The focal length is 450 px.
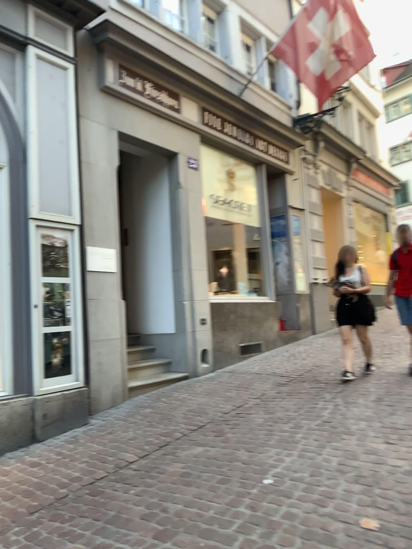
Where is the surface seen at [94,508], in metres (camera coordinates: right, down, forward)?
(-0.64, 1.40, 2.65)

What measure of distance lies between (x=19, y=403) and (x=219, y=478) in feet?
6.57

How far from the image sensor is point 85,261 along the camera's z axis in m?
4.84

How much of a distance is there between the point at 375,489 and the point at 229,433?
1.37m

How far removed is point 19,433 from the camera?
389 centimetres

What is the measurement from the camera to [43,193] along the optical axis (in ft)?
14.4

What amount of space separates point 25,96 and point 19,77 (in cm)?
20

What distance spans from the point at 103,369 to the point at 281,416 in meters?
1.99

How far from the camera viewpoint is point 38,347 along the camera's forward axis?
13.5 feet

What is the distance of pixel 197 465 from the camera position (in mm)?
3078

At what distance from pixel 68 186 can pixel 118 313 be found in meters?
1.44

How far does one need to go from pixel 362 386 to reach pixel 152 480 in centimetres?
247

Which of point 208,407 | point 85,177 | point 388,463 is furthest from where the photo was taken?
point 85,177

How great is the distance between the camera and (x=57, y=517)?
2.60 metres

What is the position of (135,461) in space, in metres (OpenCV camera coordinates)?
(-0.51, 1.40, 3.30)

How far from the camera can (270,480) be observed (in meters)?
2.72

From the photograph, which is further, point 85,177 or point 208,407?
point 85,177

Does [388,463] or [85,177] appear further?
[85,177]

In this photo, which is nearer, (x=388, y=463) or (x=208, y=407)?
(x=388, y=463)

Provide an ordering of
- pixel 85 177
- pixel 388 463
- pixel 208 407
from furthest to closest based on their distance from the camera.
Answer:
pixel 85 177
pixel 208 407
pixel 388 463

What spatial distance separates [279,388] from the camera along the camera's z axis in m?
4.83

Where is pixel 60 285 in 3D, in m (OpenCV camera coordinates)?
(-1.42, 0.16, 4.45)

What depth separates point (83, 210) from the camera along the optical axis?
15.9 feet
